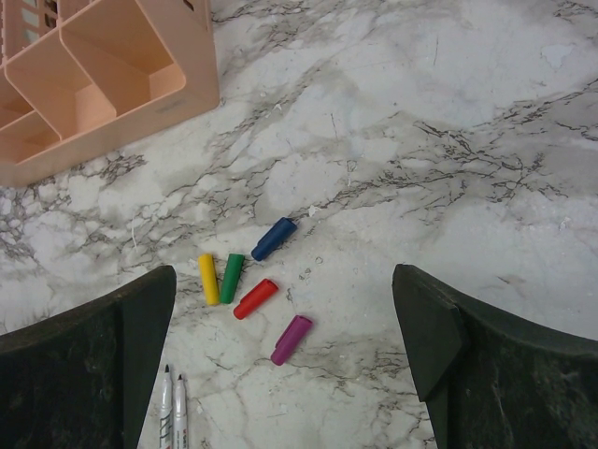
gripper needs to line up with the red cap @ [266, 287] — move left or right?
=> left
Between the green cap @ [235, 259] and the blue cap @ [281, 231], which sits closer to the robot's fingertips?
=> the blue cap
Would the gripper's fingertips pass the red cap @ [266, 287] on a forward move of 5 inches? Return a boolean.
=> true
